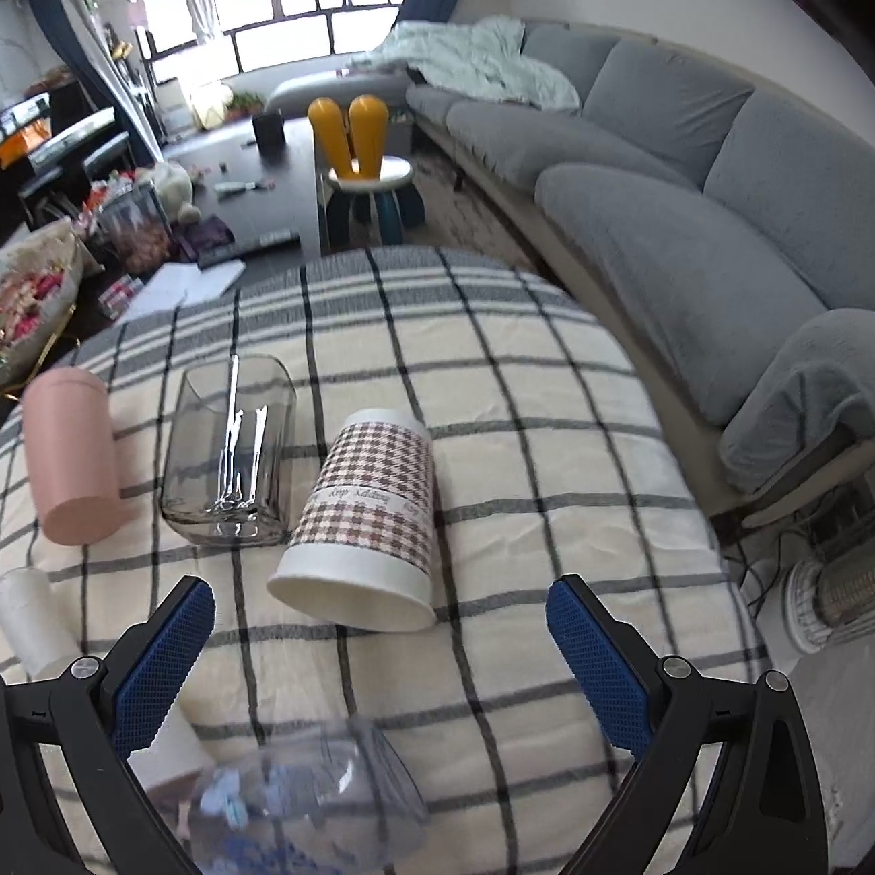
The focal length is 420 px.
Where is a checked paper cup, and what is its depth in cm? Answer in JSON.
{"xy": [357, 560], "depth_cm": 14.7}
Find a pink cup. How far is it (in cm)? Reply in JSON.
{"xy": [64, 405], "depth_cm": 21.1}
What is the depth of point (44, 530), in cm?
18.8
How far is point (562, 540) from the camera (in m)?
0.210
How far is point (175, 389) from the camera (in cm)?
28.8
